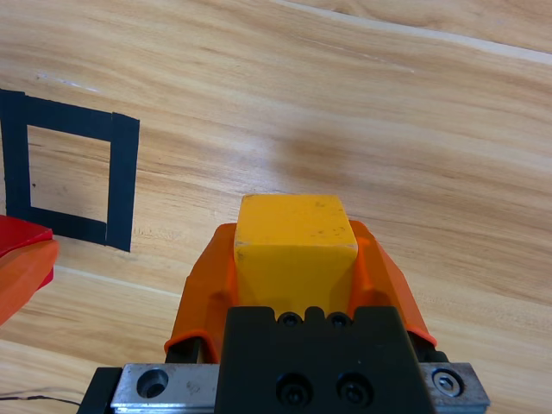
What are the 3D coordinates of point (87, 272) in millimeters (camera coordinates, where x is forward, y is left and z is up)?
(274, 154, -47)

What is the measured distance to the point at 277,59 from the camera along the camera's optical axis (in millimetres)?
209

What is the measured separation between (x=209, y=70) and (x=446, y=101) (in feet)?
0.49

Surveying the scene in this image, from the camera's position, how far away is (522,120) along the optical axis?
0.680 feet

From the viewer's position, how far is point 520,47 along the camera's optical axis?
0.20 metres

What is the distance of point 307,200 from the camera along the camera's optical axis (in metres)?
0.14

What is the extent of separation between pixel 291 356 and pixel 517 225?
0.747 feet

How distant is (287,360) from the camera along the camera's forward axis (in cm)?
7.0

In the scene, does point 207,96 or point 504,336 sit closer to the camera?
point 207,96

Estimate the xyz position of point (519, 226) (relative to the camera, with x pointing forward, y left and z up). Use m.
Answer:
(0.229, -0.167, -0.008)

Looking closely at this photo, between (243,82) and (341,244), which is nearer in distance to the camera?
(341,244)

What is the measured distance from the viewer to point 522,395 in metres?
0.28

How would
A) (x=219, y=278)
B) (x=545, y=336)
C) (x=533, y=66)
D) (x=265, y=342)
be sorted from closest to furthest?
(x=265, y=342), (x=219, y=278), (x=533, y=66), (x=545, y=336)

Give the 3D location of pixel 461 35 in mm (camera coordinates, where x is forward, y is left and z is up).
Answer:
(195, -109, 104)

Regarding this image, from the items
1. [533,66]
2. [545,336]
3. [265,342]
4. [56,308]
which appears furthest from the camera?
[56,308]

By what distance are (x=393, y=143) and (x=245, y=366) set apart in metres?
0.19

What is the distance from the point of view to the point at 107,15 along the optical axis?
8.27 inches

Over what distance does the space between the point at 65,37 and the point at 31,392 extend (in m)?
0.32

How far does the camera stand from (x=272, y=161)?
0.756ft

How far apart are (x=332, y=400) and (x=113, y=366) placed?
1.003 feet

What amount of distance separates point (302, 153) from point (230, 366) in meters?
0.17

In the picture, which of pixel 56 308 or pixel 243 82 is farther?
pixel 56 308

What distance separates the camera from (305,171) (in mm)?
230
